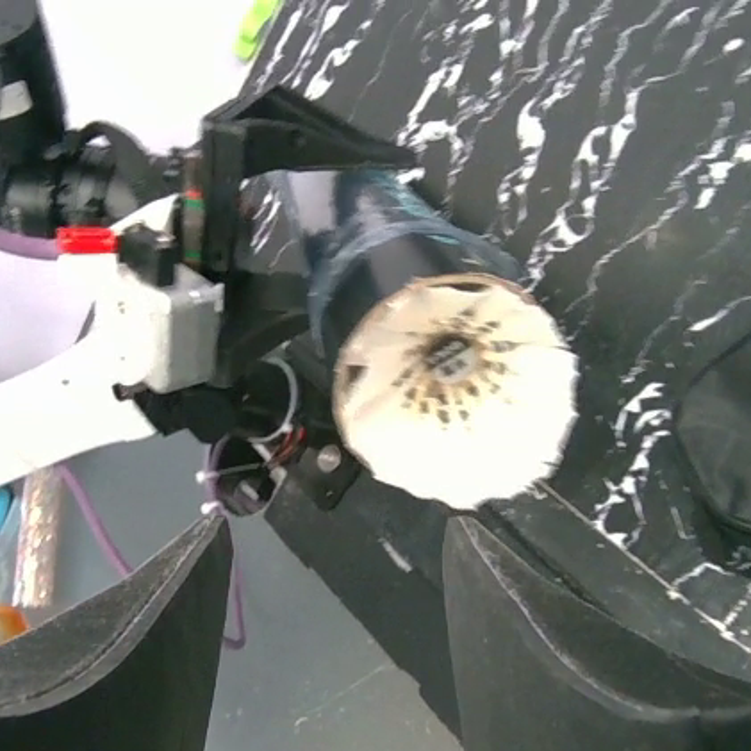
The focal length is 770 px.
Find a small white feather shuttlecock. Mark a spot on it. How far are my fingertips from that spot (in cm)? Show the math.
Where the fingertips would meet: pixel (335, 539), depth ≈ 14.9 cm
Small white feather shuttlecock: pixel (455, 411), depth ≈ 22.3 cm
Ahead = object depth − fingertip depth = 22.3 − 14.9 = 7.4 cm
Right of the fingertips ≈ 3.4 cm
Down from the fingertips ≈ -2.7 cm
Distance = √(ahead² + right² + down²) = √(7.4² + 3.4² + (-2.7)²) = 8.6 cm
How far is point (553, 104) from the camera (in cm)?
48.5
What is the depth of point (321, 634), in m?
0.55
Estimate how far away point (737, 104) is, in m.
0.41
